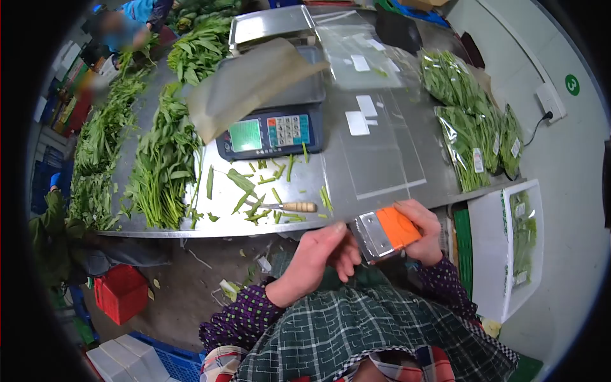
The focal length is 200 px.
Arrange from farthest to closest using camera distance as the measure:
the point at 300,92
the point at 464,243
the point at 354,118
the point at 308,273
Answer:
1. the point at 464,243
2. the point at 354,118
3. the point at 300,92
4. the point at 308,273

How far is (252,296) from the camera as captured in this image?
0.791 feet

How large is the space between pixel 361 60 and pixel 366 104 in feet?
0.755

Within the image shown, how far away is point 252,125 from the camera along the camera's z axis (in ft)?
1.663

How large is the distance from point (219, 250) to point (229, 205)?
3.120ft

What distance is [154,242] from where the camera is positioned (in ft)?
3.760

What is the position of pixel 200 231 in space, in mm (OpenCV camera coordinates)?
(-363, 138, 492)

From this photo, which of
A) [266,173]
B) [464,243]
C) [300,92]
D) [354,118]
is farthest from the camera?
[464,243]

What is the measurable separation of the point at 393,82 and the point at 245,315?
0.856m

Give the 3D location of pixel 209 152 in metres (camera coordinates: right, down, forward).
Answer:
(-0.371, -0.107, 0.563)

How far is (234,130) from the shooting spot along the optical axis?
1.652 feet

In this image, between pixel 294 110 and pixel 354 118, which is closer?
pixel 294 110

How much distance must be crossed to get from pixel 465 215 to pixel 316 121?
0.786 m

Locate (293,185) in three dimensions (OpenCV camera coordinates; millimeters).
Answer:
(-80, 2, 554)

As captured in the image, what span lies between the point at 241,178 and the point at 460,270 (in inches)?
42.83

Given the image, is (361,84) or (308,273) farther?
(361,84)

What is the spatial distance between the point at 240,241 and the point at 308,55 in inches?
48.79

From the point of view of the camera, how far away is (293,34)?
0.606 meters

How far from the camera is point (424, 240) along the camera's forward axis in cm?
26.7

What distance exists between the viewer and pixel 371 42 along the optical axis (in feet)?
2.374

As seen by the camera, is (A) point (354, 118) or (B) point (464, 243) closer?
(A) point (354, 118)

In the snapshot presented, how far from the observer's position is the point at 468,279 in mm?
692

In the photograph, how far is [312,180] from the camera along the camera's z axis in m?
0.563
